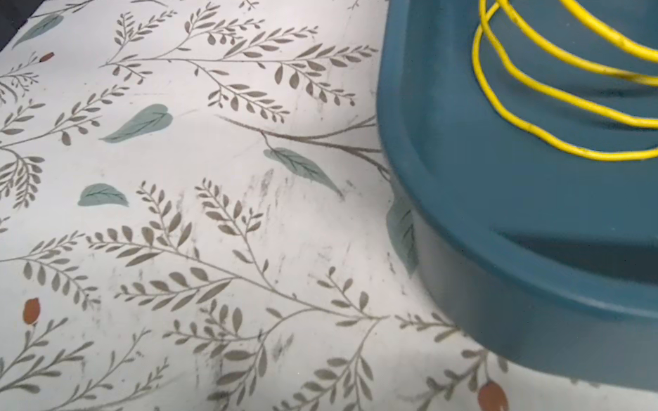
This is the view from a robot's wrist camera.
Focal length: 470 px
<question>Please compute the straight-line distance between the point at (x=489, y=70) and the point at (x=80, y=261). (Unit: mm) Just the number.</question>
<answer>177</answer>
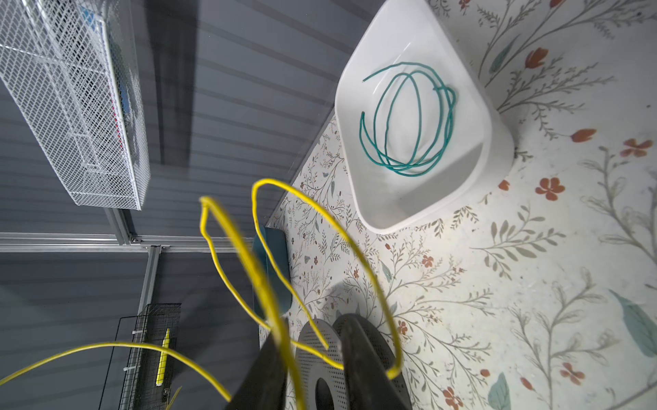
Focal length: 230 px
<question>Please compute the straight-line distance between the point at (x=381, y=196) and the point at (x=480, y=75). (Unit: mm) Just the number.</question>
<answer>158</answer>
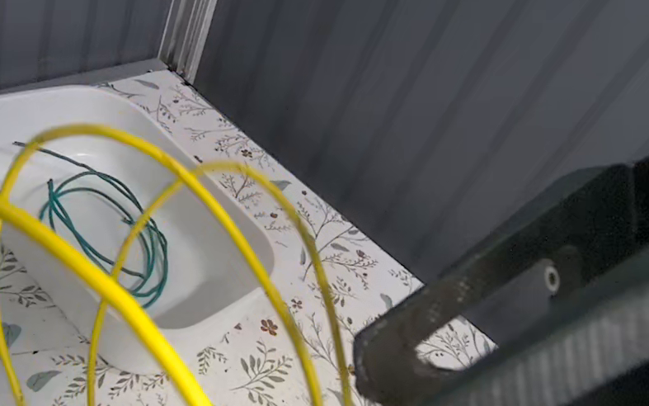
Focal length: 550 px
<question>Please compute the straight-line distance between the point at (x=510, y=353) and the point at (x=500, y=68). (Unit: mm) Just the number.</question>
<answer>558</answer>
